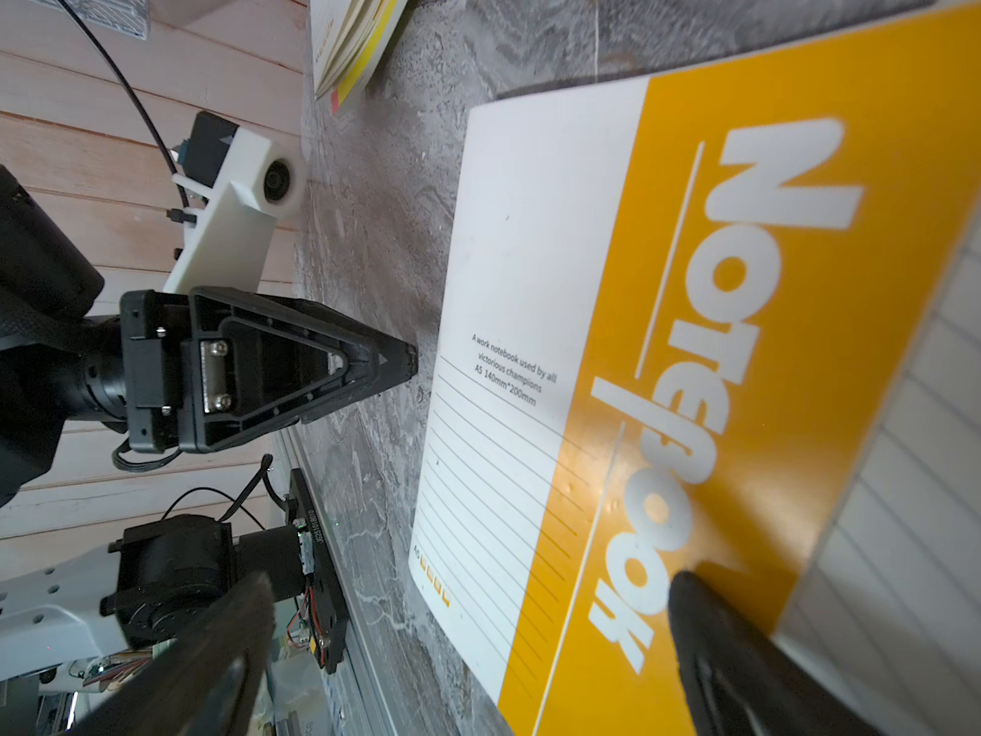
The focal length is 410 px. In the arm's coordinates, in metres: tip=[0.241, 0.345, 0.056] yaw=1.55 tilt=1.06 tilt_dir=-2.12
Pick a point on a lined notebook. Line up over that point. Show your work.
Lined notebook: pixel (721, 397)
Spot straight below the gripper: (596, 553)
Error right in the image ~ 0.034 m
Error up in the image ~ 0.045 m
Image right, in the arm's axes = (cos(yaw), sin(yaw)) = (cos(1.55), sin(1.55)) = (0.021, 1.000)
Image up, in the arm's axes = (-sin(yaw), cos(yaw)) = (-1.000, 0.021)
Move = error right * image right + error up * image up = 0.034 * (0.021, 1.000) + 0.045 * (-1.000, 0.021) = (-0.044, 0.035) m
Goal = tip + move = (0.241, 0.345) + (-0.044, 0.035) = (0.197, 0.380) m
Length of the move = sqrt((-0.044)**2 + 0.035**2) = 0.056 m
Already lined up (within 0.02 m)? 0.056 >= 0.02, so no
